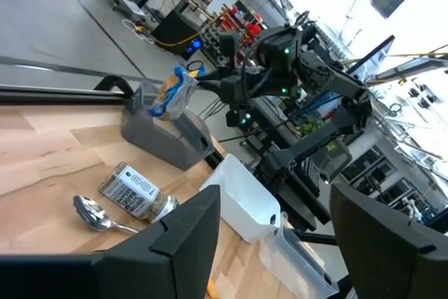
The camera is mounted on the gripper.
Operator: Please report the distance between the lens and the barcode label at (131,190). Answer in centimeters.
Robot: 41.4 centimetres
Operator: Could a parallel gripper set to 3 centimetres close around the barcode label at (131,190)?
Robot: no
